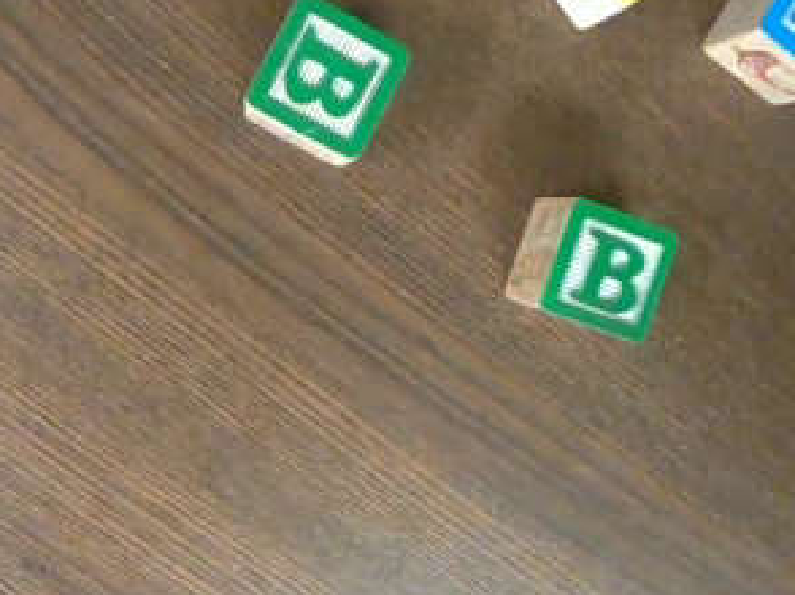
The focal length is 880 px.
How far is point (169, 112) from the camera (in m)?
0.23
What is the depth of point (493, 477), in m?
0.25
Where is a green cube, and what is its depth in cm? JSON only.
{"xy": [336, 63], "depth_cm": 20.7}
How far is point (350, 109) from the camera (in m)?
0.21
